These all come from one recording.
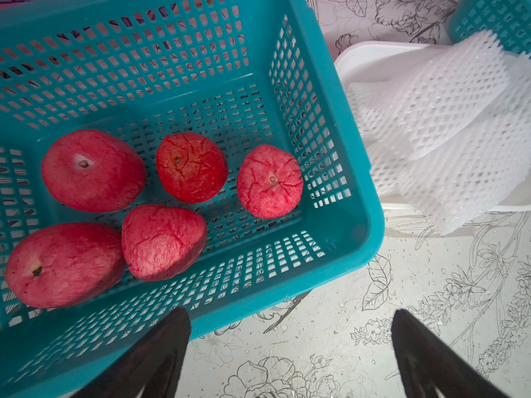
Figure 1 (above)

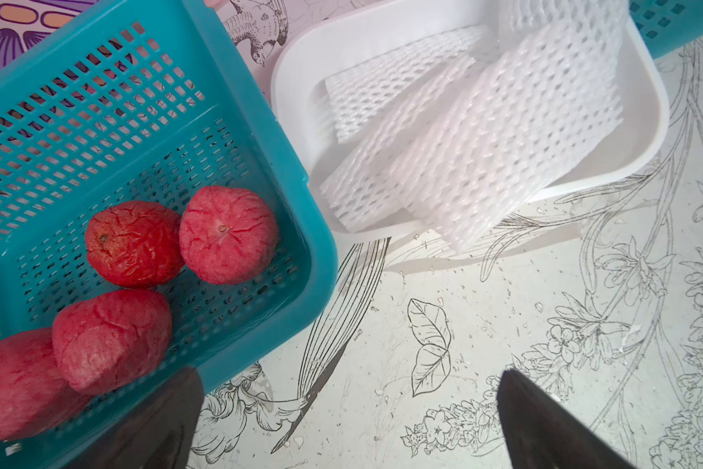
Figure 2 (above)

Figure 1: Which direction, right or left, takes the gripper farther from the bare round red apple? Right
